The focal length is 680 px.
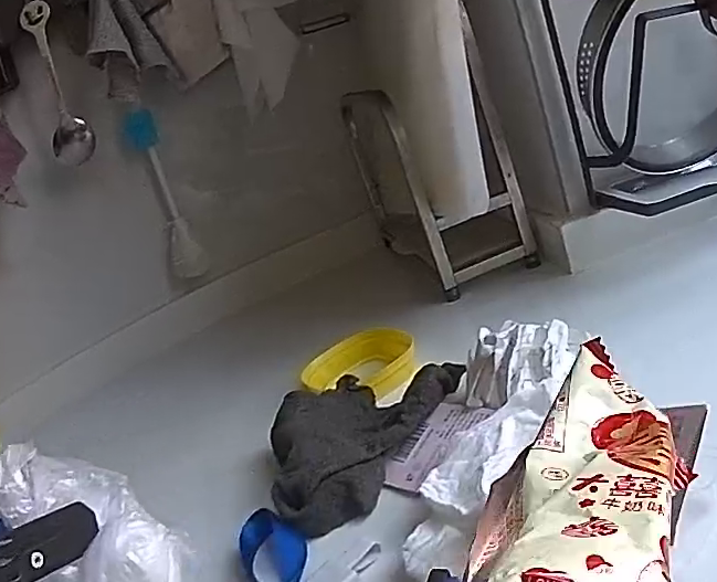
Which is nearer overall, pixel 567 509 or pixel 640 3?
pixel 567 509

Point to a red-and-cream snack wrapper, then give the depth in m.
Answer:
(599, 559), 0.098 m

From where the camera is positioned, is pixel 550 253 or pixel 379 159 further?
pixel 379 159

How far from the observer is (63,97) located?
0.631 m

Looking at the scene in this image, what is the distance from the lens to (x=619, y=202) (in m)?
0.453

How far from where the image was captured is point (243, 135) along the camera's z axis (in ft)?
2.236

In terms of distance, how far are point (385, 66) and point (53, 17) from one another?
343mm

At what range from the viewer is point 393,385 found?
1.391 feet

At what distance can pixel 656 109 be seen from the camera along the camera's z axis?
1.479 ft

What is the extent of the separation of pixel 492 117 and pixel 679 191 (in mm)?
152

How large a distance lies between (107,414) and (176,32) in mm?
363

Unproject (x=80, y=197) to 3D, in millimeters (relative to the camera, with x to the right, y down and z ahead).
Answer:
(-294, -108, 666)

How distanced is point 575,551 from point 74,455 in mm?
551

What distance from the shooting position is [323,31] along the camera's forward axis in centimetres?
65.4

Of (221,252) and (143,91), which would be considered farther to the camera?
(221,252)

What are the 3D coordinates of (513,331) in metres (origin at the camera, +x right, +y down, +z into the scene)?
(0.077, 0.020, 0.334)

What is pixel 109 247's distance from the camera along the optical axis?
0.687 metres

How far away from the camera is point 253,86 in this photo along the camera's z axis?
1.977 ft
